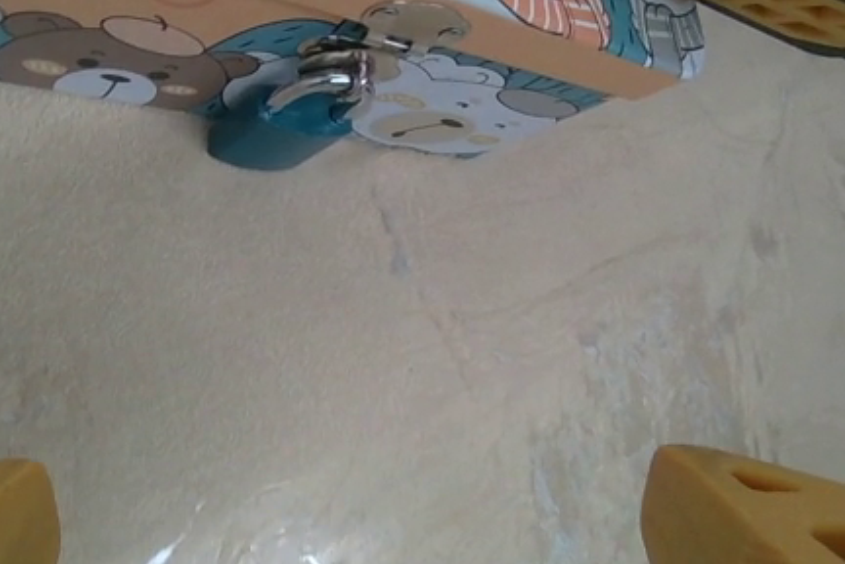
How far forward along the gripper's axis does the blue padlock at (274, 132) sit relative to the gripper's fingertips? Use a full sentence. Answer: Along the tool axis, the blue padlock at (274, 132) sits beyond the tool tip by 3.5 in.
Give the horizontal offset in the image from the fingertips to the blue padlock at (274, 132). Use a full sentence. Answer: Measured left/right from the fingertips, the blue padlock at (274, 132) sits 0.7 in to the left.
in the cam frame, jaws up or down toward the blue padlock at (274, 132)
Use a full sentence. Answer: In image space, the end effector points at the blue padlock at (274, 132) after moving up.
